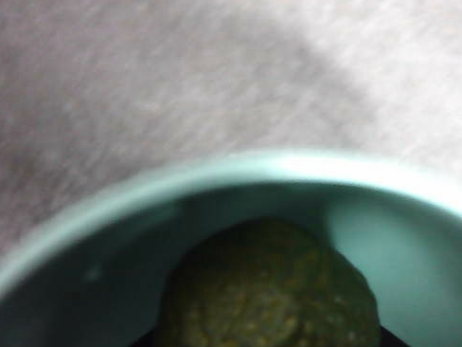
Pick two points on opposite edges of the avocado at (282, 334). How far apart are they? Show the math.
Physical size ≈ 4.5 cm
Opposite edges: (155, 334), (380, 334)
Size in the image = 380 − 155 = 225 px
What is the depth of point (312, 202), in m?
0.124
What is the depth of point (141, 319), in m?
0.120
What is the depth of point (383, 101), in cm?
12.4
